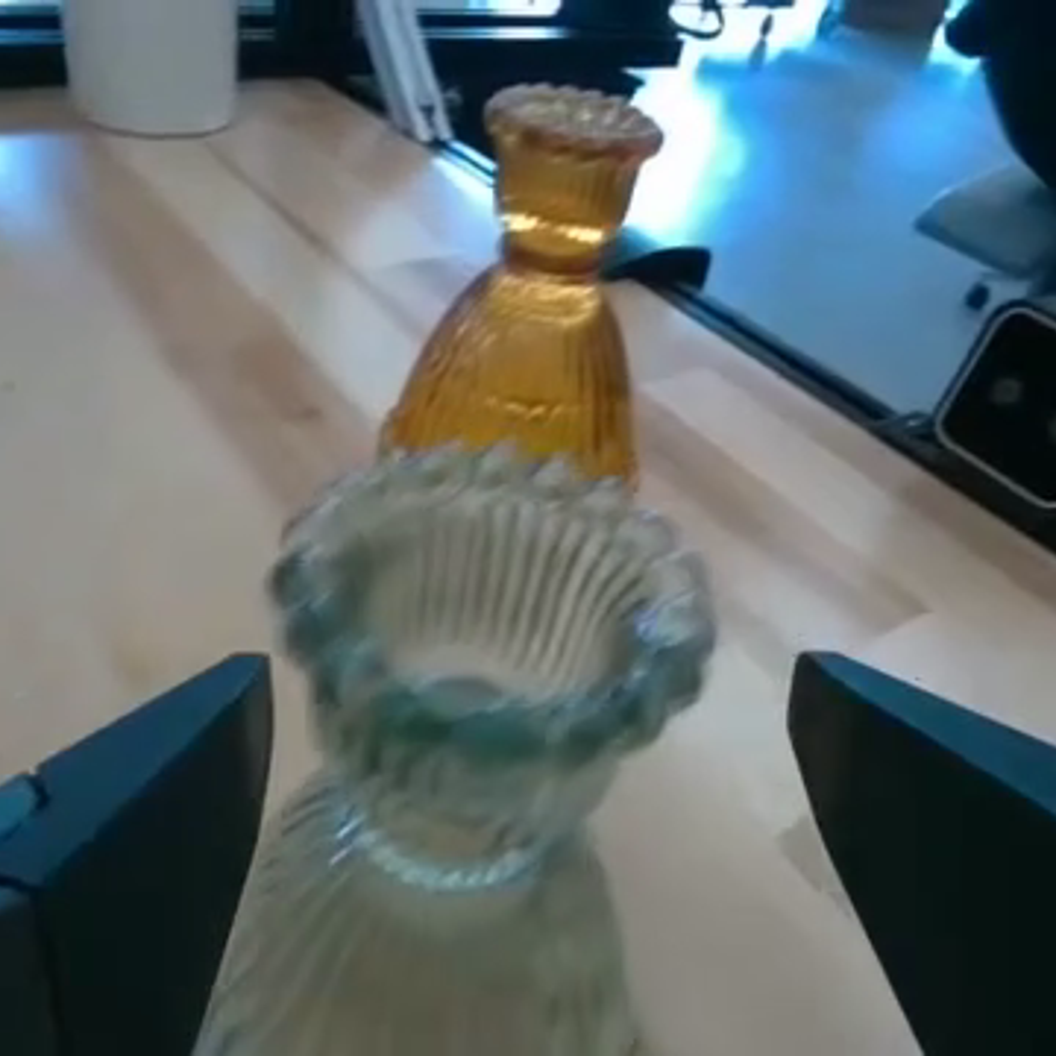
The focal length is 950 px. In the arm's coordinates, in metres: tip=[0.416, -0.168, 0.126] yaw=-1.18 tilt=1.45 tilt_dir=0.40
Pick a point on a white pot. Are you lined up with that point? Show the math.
White pot: at (148, 45)
Spot straight below the gripper: (540, 703)
Error right in the image ≈ -0.147 m
Error up in the image ≈ 0.378 m
Image right, in the arm's axes = (cos(yaw), sin(yaw)) = (cos(-1.18), sin(-1.18)) = (0.381, -0.925)
Image up, in the arm's axes = (-sin(yaw), cos(yaw)) = (0.925, 0.381)
Move = error right · image right + error up · image up = -0.147 · (0.381, -0.925) + 0.378 · (0.925, 0.381) = (0.294, 0.280) m
Goal = tip + move = (0.416, -0.168) + (0.294, 0.280) = (0.710, 0.112) m
Distance to move = √(0.294² + 0.280²) = 0.406 m
Lined up (within 0.02 m)? 0.406 ≥ 0.02, so no
